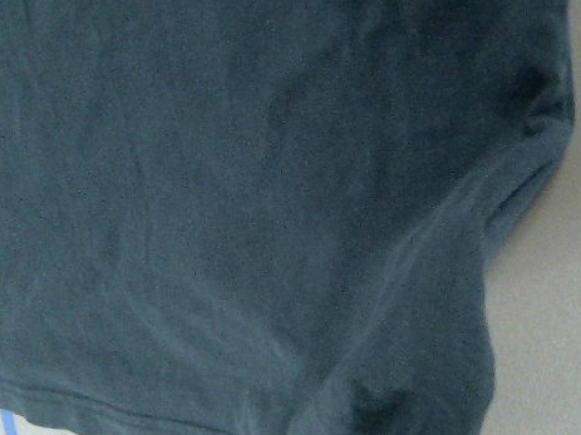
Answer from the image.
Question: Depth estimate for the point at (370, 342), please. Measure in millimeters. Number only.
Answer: 178

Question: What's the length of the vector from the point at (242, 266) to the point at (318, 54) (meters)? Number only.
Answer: 0.085

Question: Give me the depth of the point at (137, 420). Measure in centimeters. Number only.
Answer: 28.0

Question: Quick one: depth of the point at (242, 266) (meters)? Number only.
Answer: 0.226

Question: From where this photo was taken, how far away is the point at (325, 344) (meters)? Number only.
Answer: 0.214

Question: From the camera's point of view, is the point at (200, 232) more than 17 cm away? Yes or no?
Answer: Yes.

